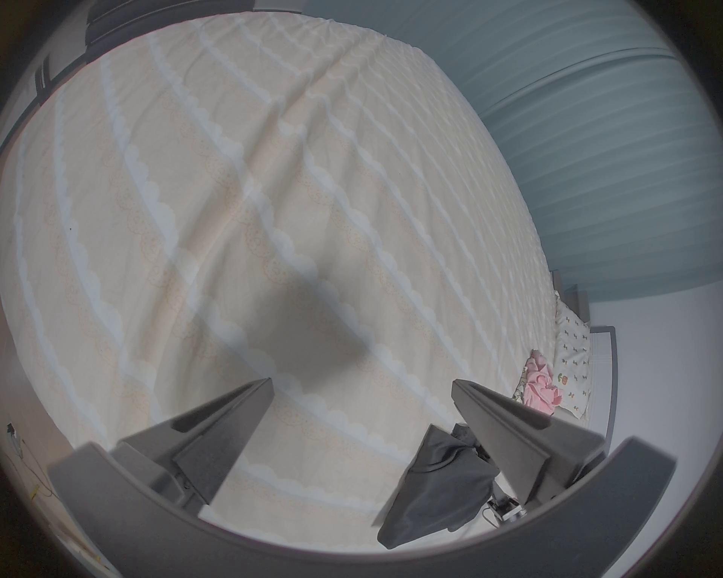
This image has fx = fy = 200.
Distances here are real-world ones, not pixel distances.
<question>Any idea how far the point at (215, 384) is from the point at (391, 111)?</question>
<answer>0.426 m.</answer>
<question>From where this photo was taken, how far away is the point at (215, 384)?</question>
<answer>0.110 m.</answer>
<question>I'm trying to tell which is farther from the camera, the point at (391, 111) or the point at (340, 130).</question>
<answer>The point at (391, 111).</answer>
<question>the depth at the point at (379, 444)?</question>
<answer>0.175 m.</answer>
<question>How far is the point at (401, 464) from me, looking through this camera?</question>
<answer>0.186 m.</answer>
<question>Along the viewing direction, how far away is the point at (403, 348)?</question>
<answer>0.206 m.</answer>
